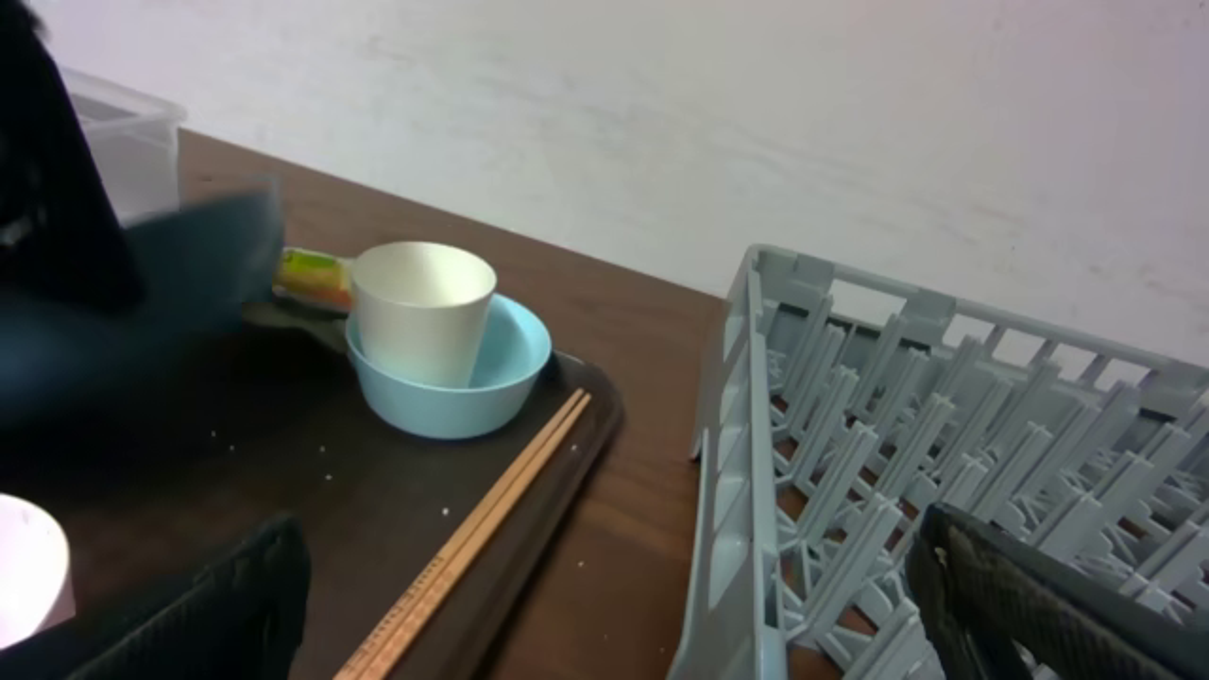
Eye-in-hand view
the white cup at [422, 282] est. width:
6.8 cm
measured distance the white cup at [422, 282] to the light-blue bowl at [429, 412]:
7.5 cm
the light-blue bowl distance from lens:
32.9 cm
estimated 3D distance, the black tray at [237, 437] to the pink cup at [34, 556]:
16.4 cm
